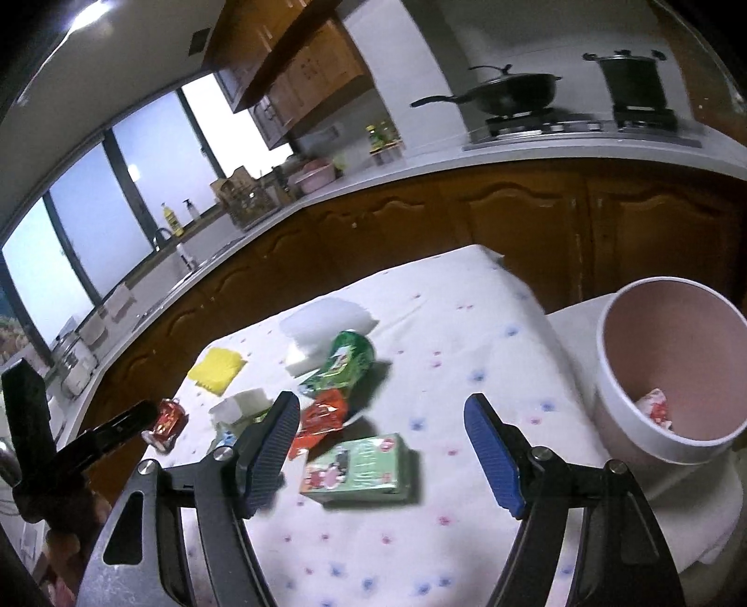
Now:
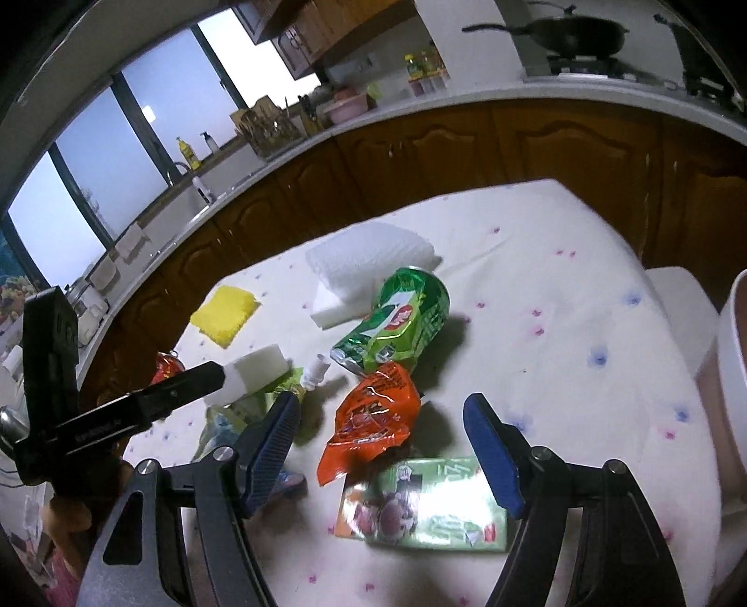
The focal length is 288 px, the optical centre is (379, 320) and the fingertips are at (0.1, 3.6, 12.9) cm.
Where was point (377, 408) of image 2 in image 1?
[323, 413]
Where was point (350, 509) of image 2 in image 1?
[308, 475]
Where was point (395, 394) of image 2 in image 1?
[333, 404]
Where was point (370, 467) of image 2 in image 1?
[320, 448]
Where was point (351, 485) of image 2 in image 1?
[309, 461]
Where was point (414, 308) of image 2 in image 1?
[348, 355]
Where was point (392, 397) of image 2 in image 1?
[332, 406]
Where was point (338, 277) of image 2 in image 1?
[303, 340]
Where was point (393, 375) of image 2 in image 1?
[332, 394]
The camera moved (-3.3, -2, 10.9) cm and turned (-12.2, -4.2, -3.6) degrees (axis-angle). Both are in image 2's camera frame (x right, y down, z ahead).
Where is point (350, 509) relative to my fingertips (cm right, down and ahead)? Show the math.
In image 1: (308, 475)
Lens distortion: large, but it mostly cancels out here
Corrected for the turn = (308, 475) rotated by (12.2, 4.2, 3.6) degrees = (328, 398)
Shift in y = 398 − 509 = -111 px
Pixels from centre = 398 − 320 = 78 px
Depth = (focal length × move down − pixels from centre × move ahead) / shift = (288 × (-2) − 78 × 10.9) / (-111) = (-576 − 850.2) / (-111) = -1426.2 / (-111) = 12.8 cm
Right of the camera ≈ -1.5 cm
Down from the camera ≈ 10.0 cm
From the fingertips = (right, down, depth) − fingertips = (-1.5, 10.0, 12.8) − (0.1, 3.6, 12.9) = (-1.6, 6.4, -0.1) cm
Between the fingers? no
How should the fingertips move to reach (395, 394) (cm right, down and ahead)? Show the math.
In image 1: (333, 404)
Lens distortion: small
Corrected for the turn = (333, 404) rotated by (12.2, 4.2, 3.6) degrees = (353, 338)
Shift in y = 338 − 394 = -56 px
Pixels from centre = 338 − 320 = 18 px
Depth = (focal length × move down − pixels from centre × move ahead) / shift = (288 × (-2) − 18 × 10.9) / (-56) = (-576 − 196.2) / (-56) = -772.2 / (-56) = 13.8 cm
Right of the camera = (x − centre x) × depth / focal length = (395 − 379) × 13.8 / 288 = 0.8 cm
Down from the camera = (y − centre y) × depth / focal length = (394 − 320) × 13.8 / 288 = 3.5 cm
From the fingertips = (right, down, depth) − fingertips = (0.8, 3.5, 13.8) − (0.1, 3.6, 12.9) = (0.7, -0.1, 0.9) cm
Between the fingers? maybe
